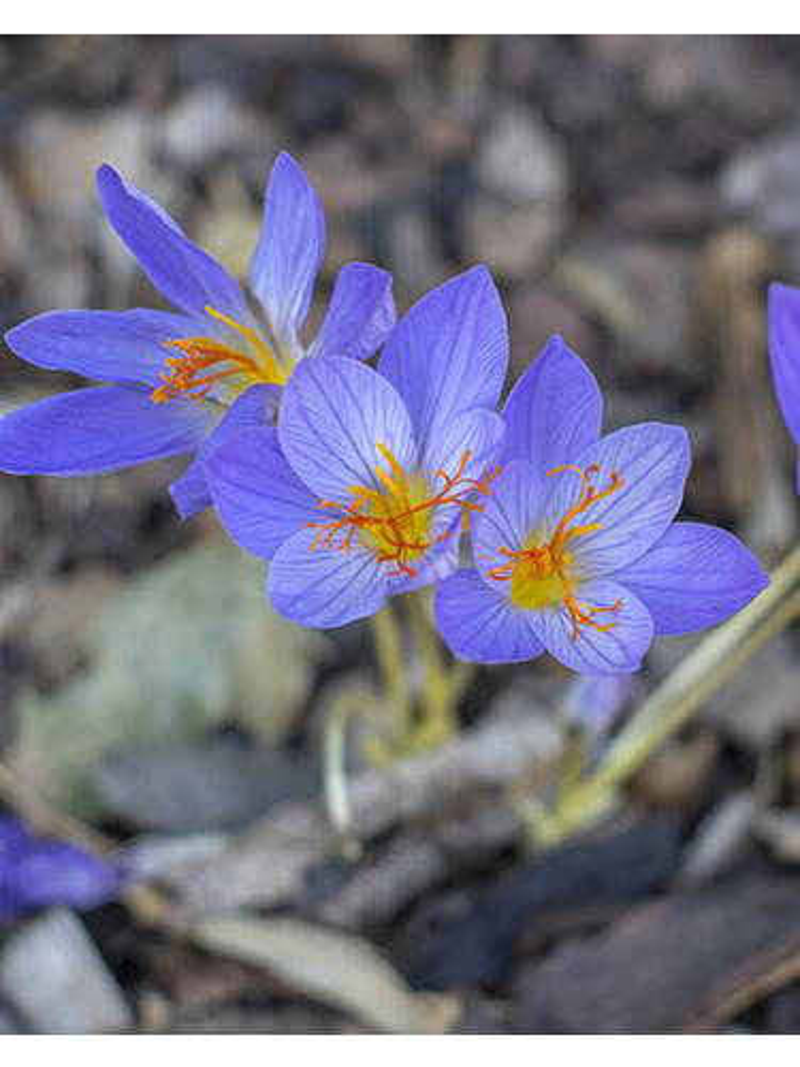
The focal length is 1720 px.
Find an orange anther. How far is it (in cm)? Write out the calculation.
Location: (400, 513)
Opposite edges: (312, 543), (498, 472)
Apparent size = sqrt((498 - 312)^2 + (543 - 472)^2) = 199 px
True size ≈ 3.0 cm
Depth = focal length * true size / apparent size = 1720 * 3.0 / 199 = 25.9 cm
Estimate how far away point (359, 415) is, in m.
0.25
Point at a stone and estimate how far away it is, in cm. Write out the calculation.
Location: (201, 784)
Opposite edges: (97, 788), (316, 775)
Apparent size = sqrt((316 - 97)^2 + (788 - 775)^2) = 219 px
True size ≈ 4.7 cm
Depth = focal length * true size / apparent size = 1720 * 4.7 / 219 = 36.9 cm
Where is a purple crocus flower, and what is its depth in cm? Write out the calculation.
Location: (374, 459)
Opposite edges: (272, 600), (498, 297)
Apparent size = sqrt((498 - 272)^2 + (600 - 297)^2) = 378 px
True size ≈ 5.5 cm
Depth = focal length * true size / apparent size = 1720 * 5.5 / 378 = 25.0 cm
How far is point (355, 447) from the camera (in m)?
0.26
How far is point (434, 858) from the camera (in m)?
0.35
